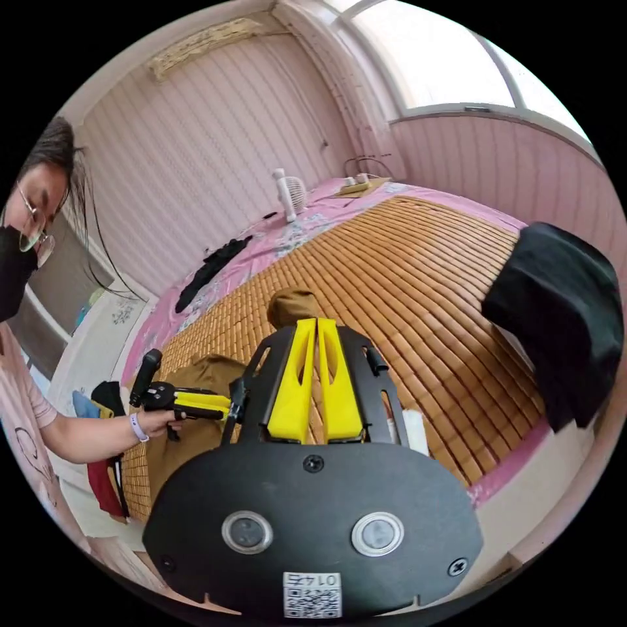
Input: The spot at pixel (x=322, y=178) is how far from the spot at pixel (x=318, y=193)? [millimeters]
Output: About 465 mm.
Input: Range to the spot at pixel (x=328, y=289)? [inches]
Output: About 18.9 in.
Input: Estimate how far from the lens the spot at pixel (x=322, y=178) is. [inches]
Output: The depth is 57.9 in.
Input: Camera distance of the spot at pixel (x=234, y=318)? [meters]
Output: Roughly 0.604 m.
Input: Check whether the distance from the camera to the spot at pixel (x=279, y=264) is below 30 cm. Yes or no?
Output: no
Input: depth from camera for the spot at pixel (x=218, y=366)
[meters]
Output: That's 0.482 m.
